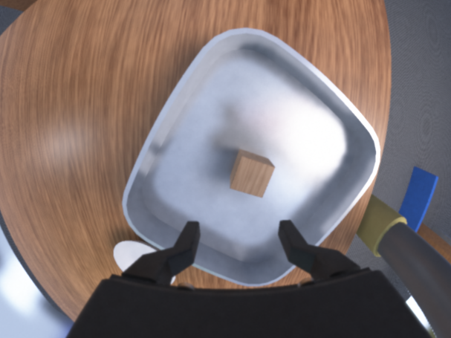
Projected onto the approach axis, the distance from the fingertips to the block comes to 0.08 m.
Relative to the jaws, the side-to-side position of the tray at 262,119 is 0.03 m to the right.
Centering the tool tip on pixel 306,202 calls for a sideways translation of 0.09 m to the right.
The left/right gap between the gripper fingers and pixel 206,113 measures 0.03 m to the left.
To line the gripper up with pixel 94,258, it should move 0.27 m to the left and 0.17 m down.
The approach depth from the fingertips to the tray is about 0.11 m.
